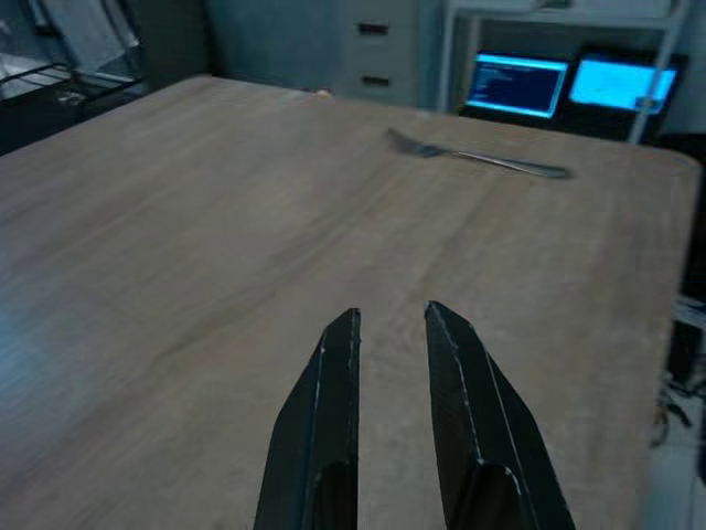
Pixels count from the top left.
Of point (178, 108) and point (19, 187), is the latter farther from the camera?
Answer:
No.
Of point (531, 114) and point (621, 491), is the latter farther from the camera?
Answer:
No.
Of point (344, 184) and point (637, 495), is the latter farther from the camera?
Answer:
No.
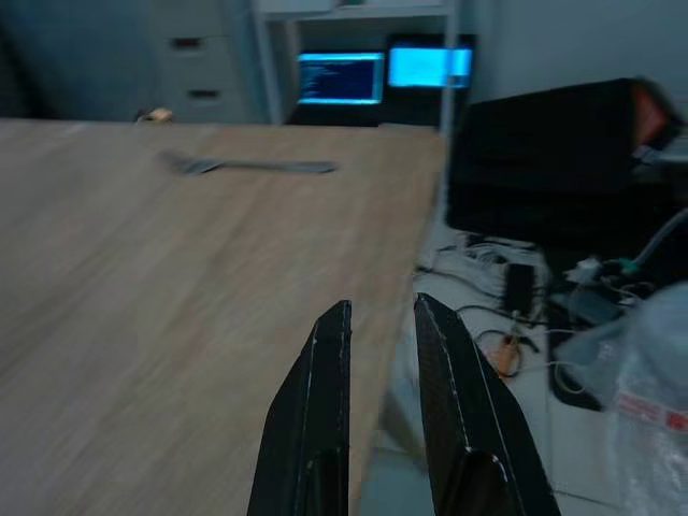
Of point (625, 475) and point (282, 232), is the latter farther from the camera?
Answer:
No.
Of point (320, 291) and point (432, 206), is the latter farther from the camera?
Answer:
Yes.
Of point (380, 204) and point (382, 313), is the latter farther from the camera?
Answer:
No.
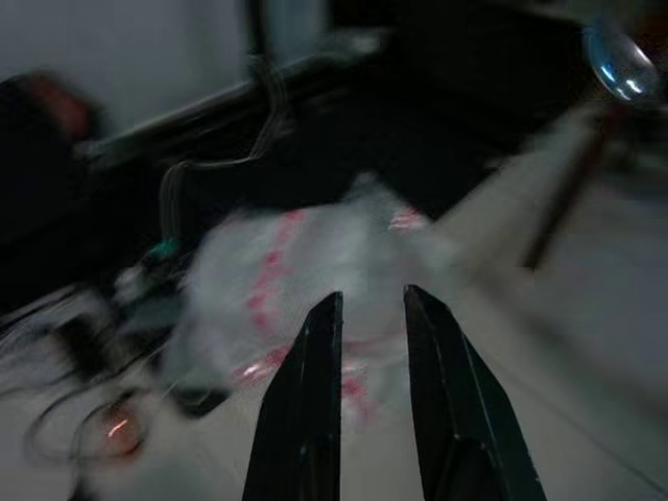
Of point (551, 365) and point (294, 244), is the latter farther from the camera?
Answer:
No.
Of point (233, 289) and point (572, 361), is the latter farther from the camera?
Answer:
Yes.
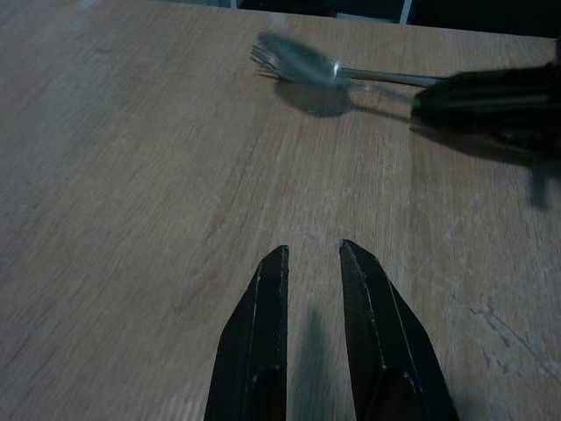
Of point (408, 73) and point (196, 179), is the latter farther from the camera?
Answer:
No.
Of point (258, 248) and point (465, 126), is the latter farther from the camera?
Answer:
Yes.
